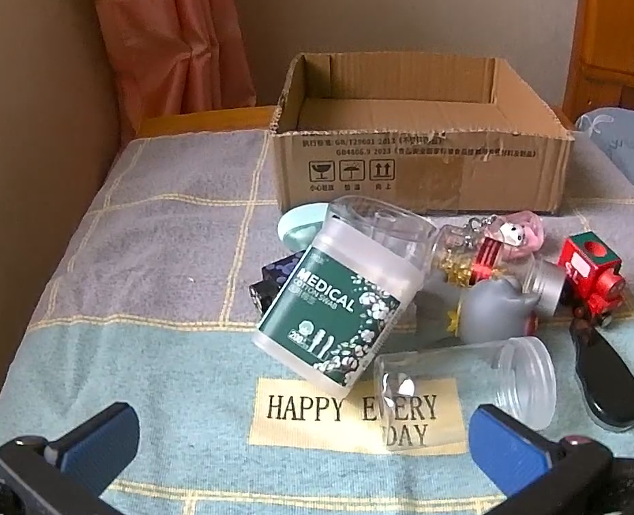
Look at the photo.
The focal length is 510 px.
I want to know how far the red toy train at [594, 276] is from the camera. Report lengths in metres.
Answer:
Roughly 0.304 metres
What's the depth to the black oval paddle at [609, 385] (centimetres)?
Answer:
Roughly 26.9 centimetres
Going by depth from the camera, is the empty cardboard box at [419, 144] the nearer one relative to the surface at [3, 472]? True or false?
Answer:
False
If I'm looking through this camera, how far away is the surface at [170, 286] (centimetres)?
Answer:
Roughly 37.3 centimetres
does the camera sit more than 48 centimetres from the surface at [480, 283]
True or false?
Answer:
False
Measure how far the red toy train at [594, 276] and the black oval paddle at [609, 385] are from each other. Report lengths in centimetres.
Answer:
Roughly 7.5 centimetres
